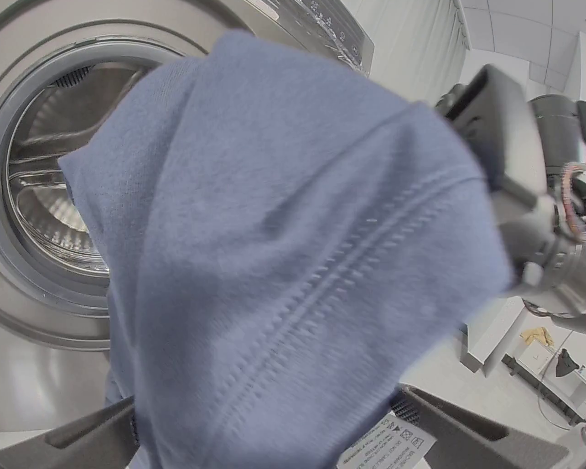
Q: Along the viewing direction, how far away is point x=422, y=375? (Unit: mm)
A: 998 millimeters
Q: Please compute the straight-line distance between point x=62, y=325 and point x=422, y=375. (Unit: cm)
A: 138 centimeters
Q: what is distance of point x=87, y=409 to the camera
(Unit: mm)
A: 250 millimeters
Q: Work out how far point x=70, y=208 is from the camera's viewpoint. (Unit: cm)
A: 38 centimeters
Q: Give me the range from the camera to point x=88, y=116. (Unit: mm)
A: 341 millimeters
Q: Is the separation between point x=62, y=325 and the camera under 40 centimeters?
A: yep
